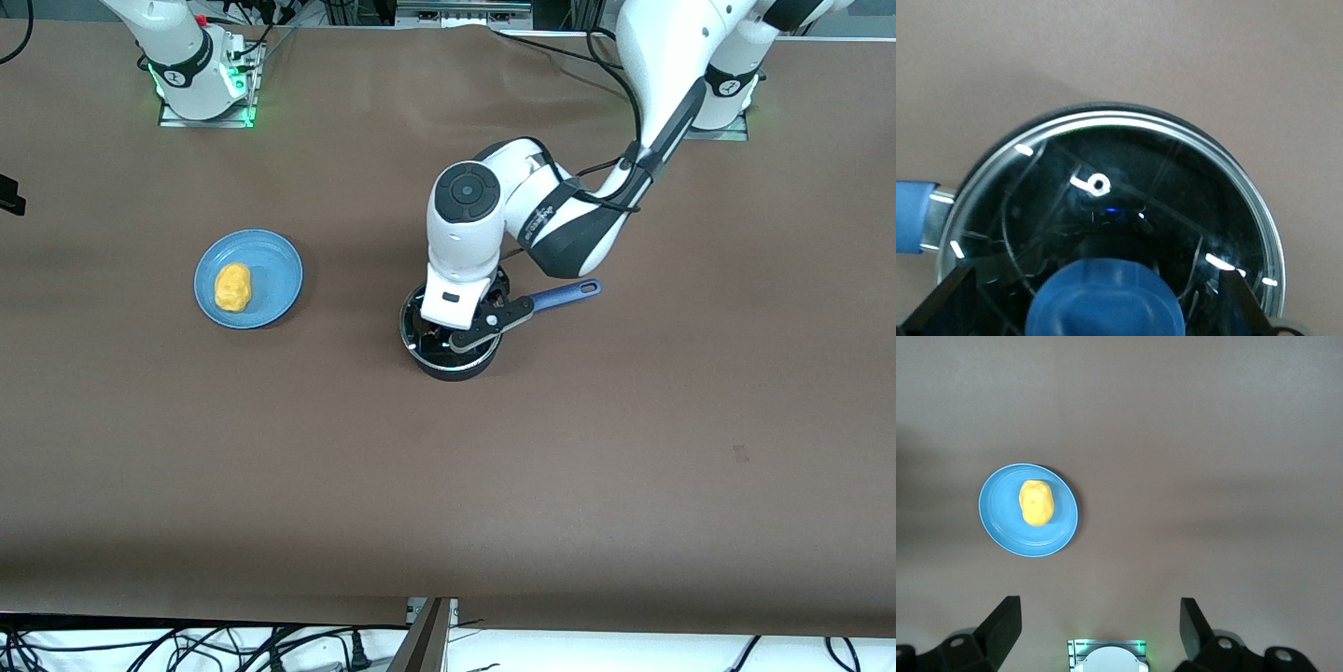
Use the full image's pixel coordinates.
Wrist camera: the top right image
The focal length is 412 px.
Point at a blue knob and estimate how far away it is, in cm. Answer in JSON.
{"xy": [1106, 323], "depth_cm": 14.3}
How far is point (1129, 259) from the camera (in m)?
0.171
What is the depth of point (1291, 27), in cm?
28.3
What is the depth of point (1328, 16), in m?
0.284
